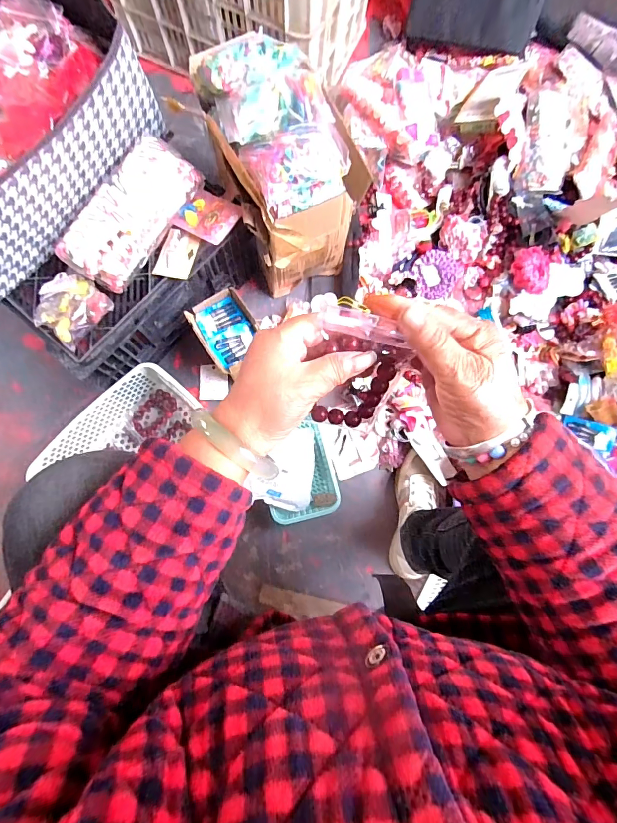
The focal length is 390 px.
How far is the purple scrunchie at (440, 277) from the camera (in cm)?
82.9
